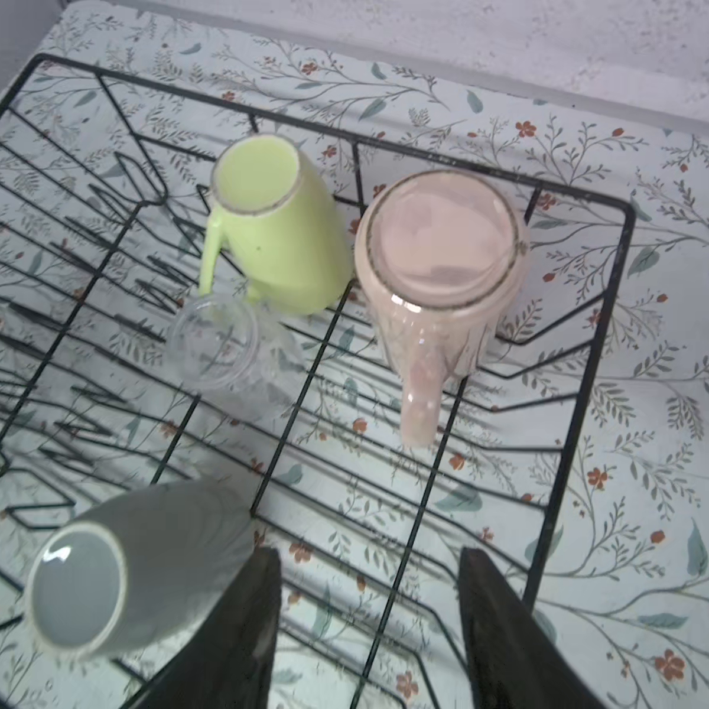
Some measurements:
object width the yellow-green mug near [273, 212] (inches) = 3
